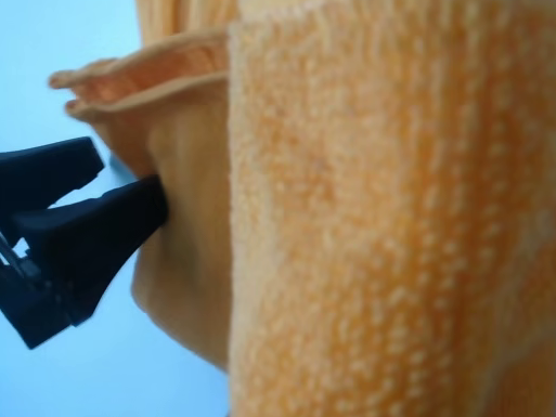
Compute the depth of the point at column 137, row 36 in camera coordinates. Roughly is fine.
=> 30 centimeters.
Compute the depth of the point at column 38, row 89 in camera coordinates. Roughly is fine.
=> 40 centimeters.
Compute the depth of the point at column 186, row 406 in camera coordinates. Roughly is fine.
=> 35 centimeters.
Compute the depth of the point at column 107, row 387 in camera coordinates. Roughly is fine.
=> 42 centimeters.
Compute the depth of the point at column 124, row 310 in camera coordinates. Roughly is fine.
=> 38 centimeters.
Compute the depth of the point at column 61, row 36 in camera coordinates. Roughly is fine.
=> 36 centimeters.
